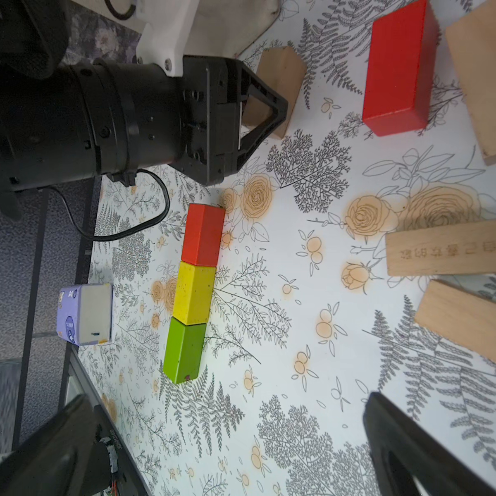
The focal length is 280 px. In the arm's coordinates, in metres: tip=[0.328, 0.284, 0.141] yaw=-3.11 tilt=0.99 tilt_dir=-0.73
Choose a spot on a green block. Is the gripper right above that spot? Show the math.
Green block: at (186, 336)
Spot straight below the gripper: (374, 355)
Error right in the picture ~ -0.179 m
Error up in the picture ~ -0.006 m (as if seen from straight overhead; perspective puts the point's pixel above the landing spot)
Picture right, in the arm's axes = (cos(yaw), sin(yaw)) = (cos(-3.11), sin(-3.11)) = (-1.000, -0.032)
Picture up, in the arm's axes = (-sin(yaw), cos(yaw)) = (0.032, -1.000)
Move = error right * picture right + error up * picture up = -0.179 * (-1.000, -0.032) + (-0.006) * (0.032, -1.000) = (0.179, 0.012) m
Goal = tip + move = (0.328, 0.284) + (0.179, 0.012) = (0.507, 0.296) m
Length of the move = sqrt(0.179**2 + 0.012**2) = 0.179 m
Lined up (within 0.02 m)? 0.179 >= 0.02, so no
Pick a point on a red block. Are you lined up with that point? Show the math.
Red block: at (401, 63)
Spot straight below the gripper: (374, 355)
Error right in the picture ~ 0.037 m
Error up in the picture ~ 0.158 m
Picture right, in the arm's axes = (cos(yaw), sin(yaw)) = (cos(-3.11), sin(-3.11)) = (-1.000, -0.032)
Picture up, in the arm's axes = (-sin(yaw), cos(yaw)) = (0.032, -1.000)
Move = error right * picture right + error up * picture up = 0.037 * (-1.000, -0.032) + 0.158 * (0.032, -1.000) = (-0.032, -0.159) m
Goal = tip + move = (0.328, 0.284) + (-0.032, -0.159) = (0.296, 0.125) m
Length of the move = sqrt((-0.032)**2 + (-0.159)**2) = 0.162 m
Lined up (within 0.02 m)? 0.162 >= 0.02, so no
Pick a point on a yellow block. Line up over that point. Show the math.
Yellow block: at (194, 277)
Spot straight below the gripper: (374, 355)
Error right in the picture ~ -0.161 m
Error up in the picture ~ 0.051 m
Picture right, in the arm's axes = (cos(yaw), sin(yaw)) = (cos(-3.11), sin(-3.11)) = (-1.000, -0.032)
Picture up, in the arm's axes = (-sin(yaw), cos(yaw)) = (0.032, -1.000)
Move = error right * picture right + error up * picture up = -0.161 * (-1.000, -0.032) + 0.051 * (0.032, -1.000) = (0.163, -0.046) m
Goal = tip + move = (0.328, 0.284) + (0.163, -0.046) = (0.491, 0.238) m
Length of the move = sqrt(0.163**2 + (-0.046)**2) = 0.169 m
Lined up to begin with (within 0.02 m)? 0.169 >= 0.02, so no
